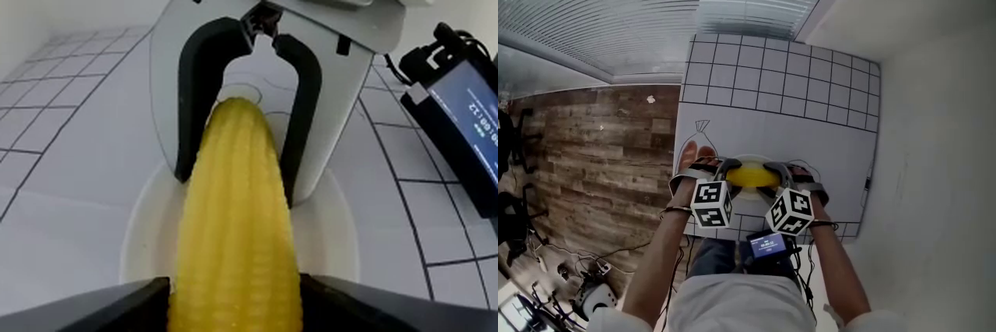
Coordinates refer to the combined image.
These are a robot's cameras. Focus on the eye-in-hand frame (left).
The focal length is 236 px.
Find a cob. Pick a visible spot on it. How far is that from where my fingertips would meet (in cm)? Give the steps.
Where the fingertips would meet: pixel (242, 275), depth ≈ 11.0 cm
Cob: pixel (235, 254), depth ≈ 8.2 cm
Forward = object depth - fingertip depth = 8.2 - 11.0 = -2.8 cm
Right of the fingertips ≈ -0.5 cm
Down from the fingertips ≈ -2.2 cm
Straight-line distance = √(forward² + right² + down²) = √((-2.8)² + (-0.5)² + (-2.2)²) = 3.6 cm
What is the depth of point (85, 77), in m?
0.268
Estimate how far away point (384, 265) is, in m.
0.118
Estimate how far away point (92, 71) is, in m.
0.279
